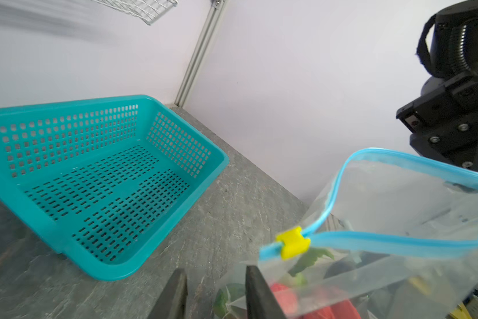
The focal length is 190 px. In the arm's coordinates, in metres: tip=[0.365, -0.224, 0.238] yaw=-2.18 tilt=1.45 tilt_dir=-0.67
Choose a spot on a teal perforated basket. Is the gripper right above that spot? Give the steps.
Teal perforated basket: pixel (101, 169)
Spot straight below the gripper: below the image
Error right in the image ~ -0.145 m
Error up in the image ~ 0.276 m
Image right, in the arm's axes = (cos(yaw), sin(yaw)) = (cos(-2.18), sin(-2.18)) = (-0.572, -0.820)
Image up, in the arm's axes = (-sin(yaw), cos(yaw)) = (0.820, -0.572)
Move = error right * image right + error up * image up = -0.145 * (-0.572, -0.820) + 0.276 * (0.820, -0.572) = (0.309, -0.039) m
New position = tip + move = (0.365, -0.224) + (0.309, -0.039) = (0.674, -0.263) m
Length of the move = sqrt(0.309**2 + (-0.039)**2) = 0.311 m
Lined up (within 0.02 m)? 0.311 >= 0.02, so no
